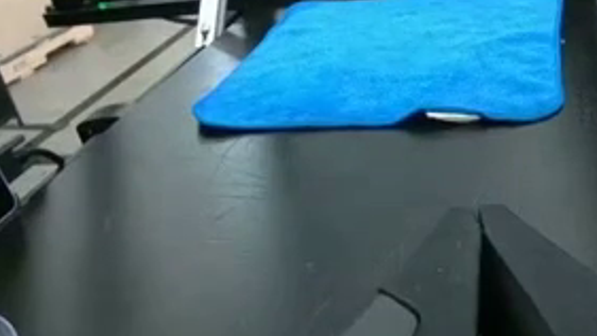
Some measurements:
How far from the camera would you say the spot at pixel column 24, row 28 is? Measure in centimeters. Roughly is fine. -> Approx. 345cm.
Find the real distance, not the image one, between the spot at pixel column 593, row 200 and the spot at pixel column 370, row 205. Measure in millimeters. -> Approx. 122mm.
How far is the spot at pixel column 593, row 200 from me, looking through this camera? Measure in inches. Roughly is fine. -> Approx. 14in.
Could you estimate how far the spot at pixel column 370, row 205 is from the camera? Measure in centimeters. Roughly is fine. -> Approx. 39cm.
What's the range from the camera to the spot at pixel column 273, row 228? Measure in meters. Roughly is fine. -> Approx. 0.39m.
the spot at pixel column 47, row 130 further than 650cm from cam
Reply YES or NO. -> NO.
